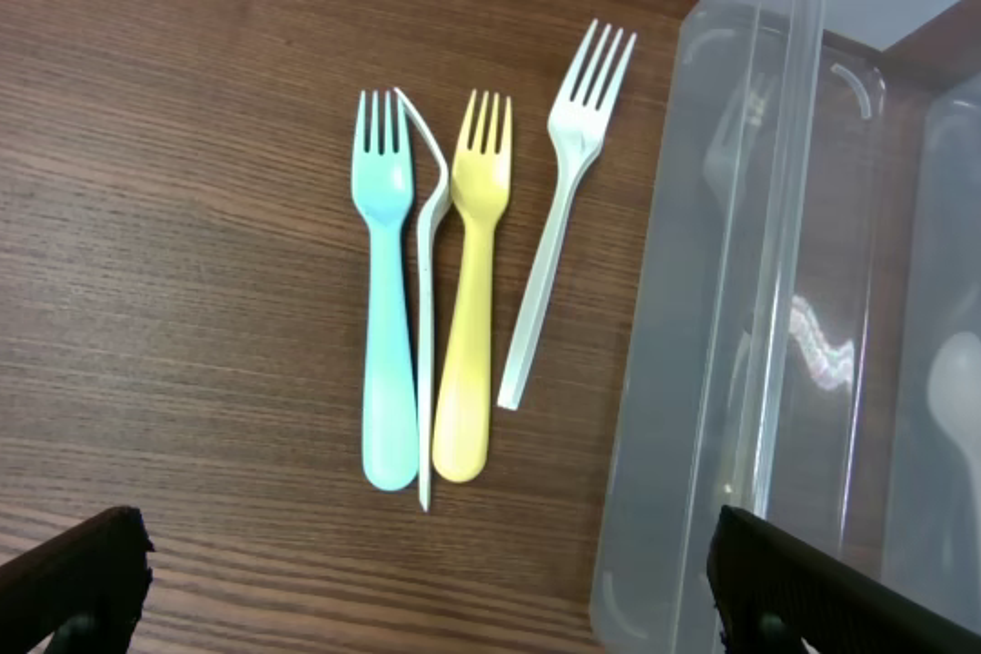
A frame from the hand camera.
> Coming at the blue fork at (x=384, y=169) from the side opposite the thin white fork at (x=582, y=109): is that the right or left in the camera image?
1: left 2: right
1
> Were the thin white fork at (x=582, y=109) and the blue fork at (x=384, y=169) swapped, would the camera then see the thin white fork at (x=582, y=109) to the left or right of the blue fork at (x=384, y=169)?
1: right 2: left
2
